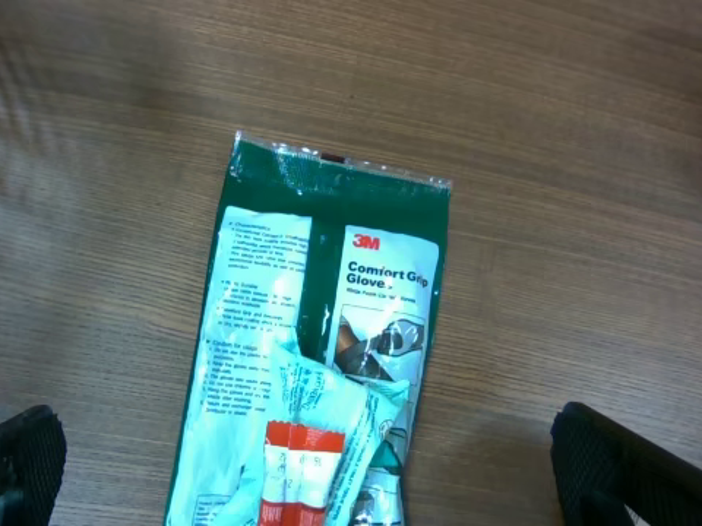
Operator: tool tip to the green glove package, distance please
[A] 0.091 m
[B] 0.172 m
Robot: [B]
